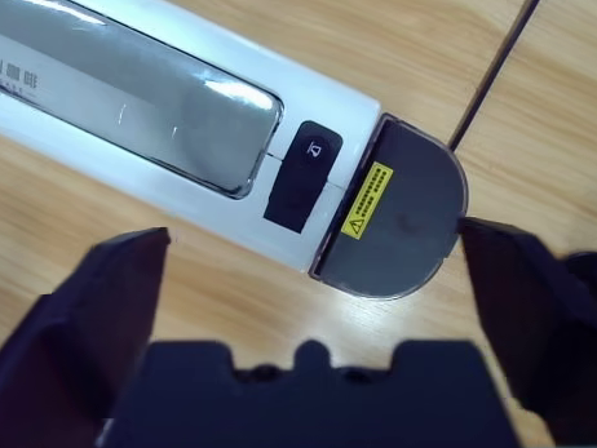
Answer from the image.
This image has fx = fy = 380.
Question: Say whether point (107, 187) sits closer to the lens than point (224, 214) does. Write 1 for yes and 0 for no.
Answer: 0

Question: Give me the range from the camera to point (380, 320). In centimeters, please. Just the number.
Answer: 40.0

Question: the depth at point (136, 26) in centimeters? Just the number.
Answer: 18.3

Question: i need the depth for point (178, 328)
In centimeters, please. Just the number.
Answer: 41.3

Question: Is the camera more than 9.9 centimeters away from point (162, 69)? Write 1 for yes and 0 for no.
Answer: 1

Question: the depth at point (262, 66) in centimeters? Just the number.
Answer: 18.4

